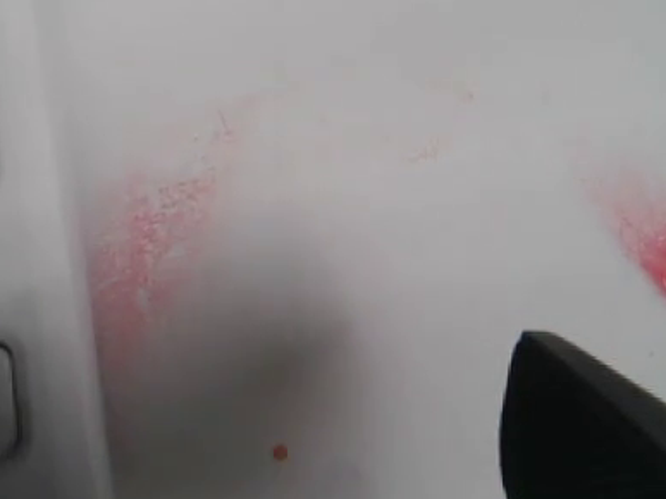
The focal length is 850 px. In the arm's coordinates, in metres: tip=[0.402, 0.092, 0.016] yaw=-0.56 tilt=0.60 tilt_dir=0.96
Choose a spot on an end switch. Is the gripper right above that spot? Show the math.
End switch: pixel (0, 400)
Going straight down, the gripper lands at: (230, 427)
Offset right in the image ≈ -0.034 m
Offset up in the image ≈ 0.003 m
Image right, in the arm's axes = (cos(yaw), sin(yaw)) = (cos(-0.56), sin(-0.56)) = (0.847, -0.531)
Image up, in the arm's axes = (-sin(yaw), cos(yaw)) = (0.531, 0.847)
Move = offset right × image right + offset up × image up = -0.034 × (0.847, -0.531) + 0.003 × (0.531, 0.847) = (-0.027, 0.021) m
New position = tip + move = (0.402, 0.092) + (-0.027, 0.021) = (0.375, 0.113) m
Length of the move = √((-0.027)² + 0.021²) = 0.034 m
Lined up (within 0.02 m)? 0.034 ≥ 0.02, so no
